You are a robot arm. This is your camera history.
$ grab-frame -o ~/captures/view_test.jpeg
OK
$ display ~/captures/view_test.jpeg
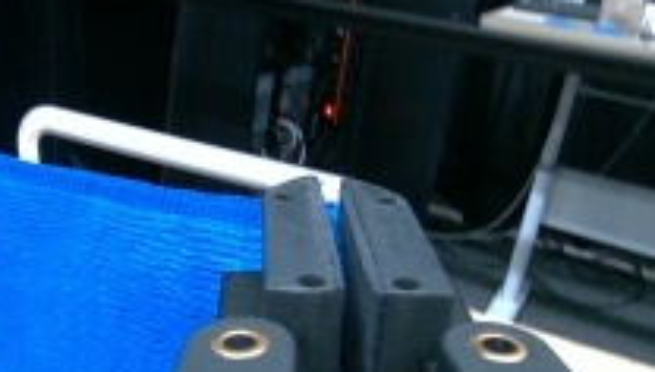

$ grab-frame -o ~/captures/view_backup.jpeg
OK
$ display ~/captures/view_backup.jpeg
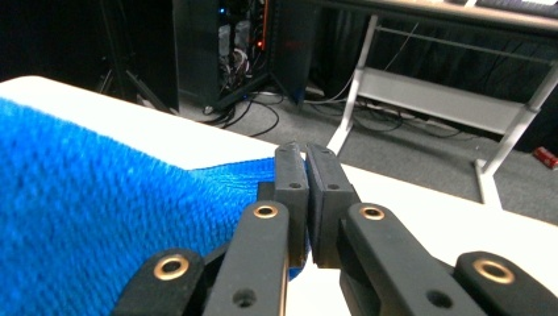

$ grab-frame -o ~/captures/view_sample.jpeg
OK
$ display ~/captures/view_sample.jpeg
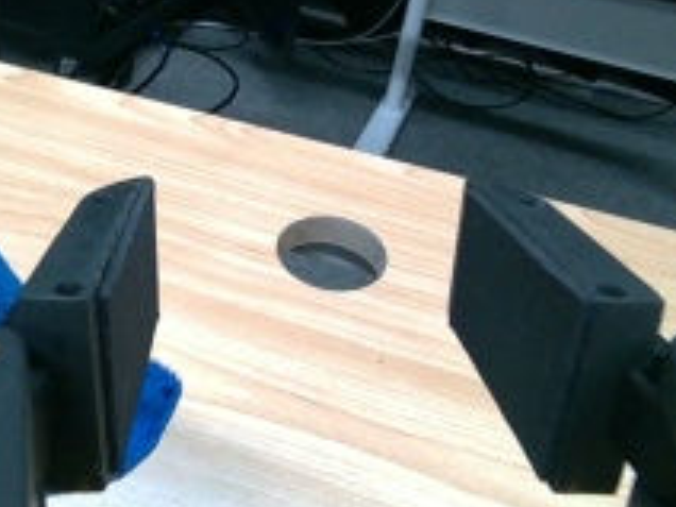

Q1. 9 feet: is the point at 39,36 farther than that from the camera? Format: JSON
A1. {"estimate": false}

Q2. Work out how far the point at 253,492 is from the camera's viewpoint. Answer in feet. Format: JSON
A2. {"estimate_ft": 0.7}

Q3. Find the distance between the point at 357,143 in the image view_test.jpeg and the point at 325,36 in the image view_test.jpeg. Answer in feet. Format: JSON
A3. {"estimate_ft": 1.1}

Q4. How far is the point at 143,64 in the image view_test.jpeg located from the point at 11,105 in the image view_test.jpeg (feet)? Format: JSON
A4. {"estimate_ft": 1.0}

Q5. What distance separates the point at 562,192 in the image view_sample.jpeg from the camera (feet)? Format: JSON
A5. {"estimate_ft": 5.0}

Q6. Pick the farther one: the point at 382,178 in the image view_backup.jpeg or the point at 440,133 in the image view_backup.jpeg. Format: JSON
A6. {"estimate": "point at 440,133 in the image view_backup.jpeg"}

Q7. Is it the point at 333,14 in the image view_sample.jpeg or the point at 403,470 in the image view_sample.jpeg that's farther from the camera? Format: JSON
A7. {"estimate": "point at 333,14 in the image view_sample.jpeg"}

